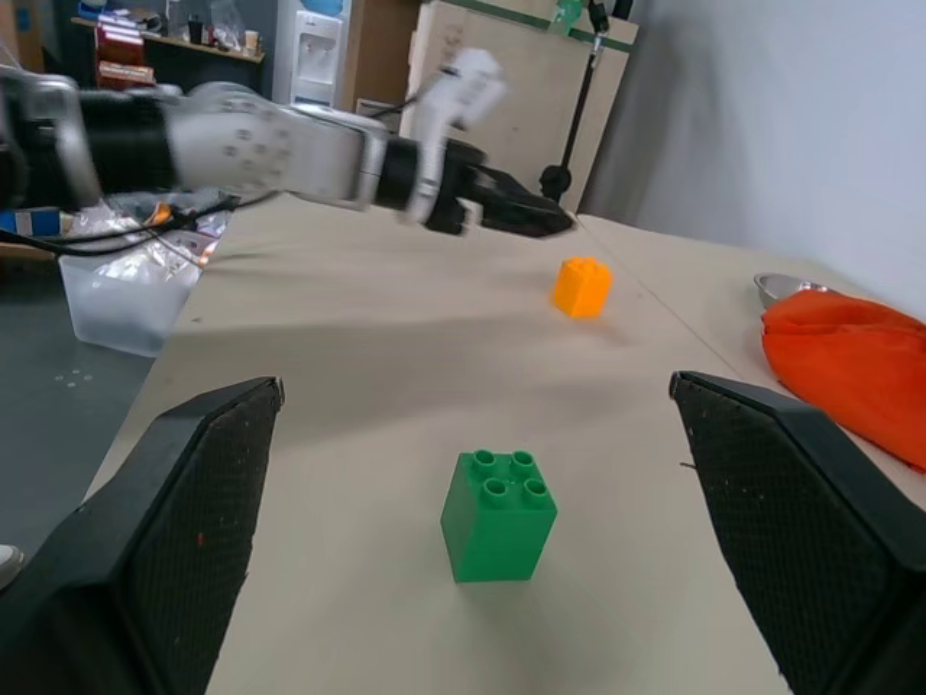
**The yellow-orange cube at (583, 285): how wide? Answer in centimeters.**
A grasp on the yellow-orange cube at (583, 285) requires a jaw opening of about 4.3 cm.

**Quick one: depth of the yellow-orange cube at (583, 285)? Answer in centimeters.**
From the lens, the yellow-orange cube at (583, 285) is about 46.9 cm away.

